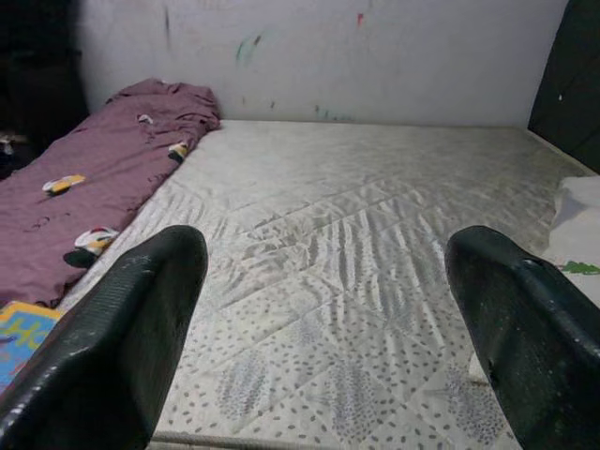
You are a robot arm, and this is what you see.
* **pixel [542, 368] distance from viewpoint:** 6.4 cm
* **camera depth of pixel [487, 168]:** 113.2 cm
* **farther from lens, pixel [524, 383] or pixel [168, 224]:** Pixel [168, 224]
* **measured distance pixel [371, 209] to pixel [524, 383]:** 84.7 cm
